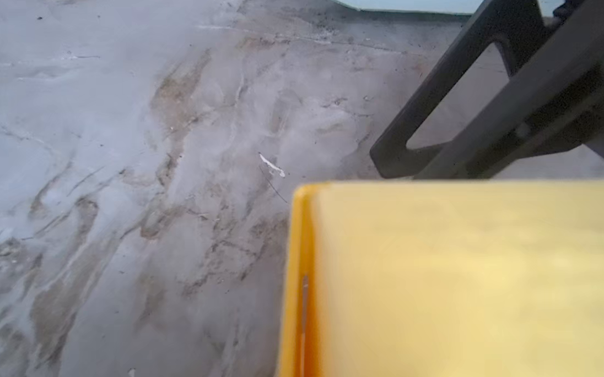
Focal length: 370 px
Question: How far back from the surface at (399,131) is the surface at (127,22) along the optical axis?
Answer: Something like 9.4 cm.

Question: Depth of the surface at (71,311) from the viewer?
Answer: It's about 14.7 cm away.

Question: Tell me the distance from the camera to the surface at (322,15).
Answer: It's about 27.4 cm away.

Question: How far is the surface at (60,104) from me, looking through this camera?
Answer: Roughly 21.2 cm from the viewpoint.

Question: How far apart, point to point, are the surface at (466,36) and the surface at (100,374)?
Answer: I get 18.2 cm.

Question: depth of the surface at (466,36)
Answer: Around 14.8 cm.

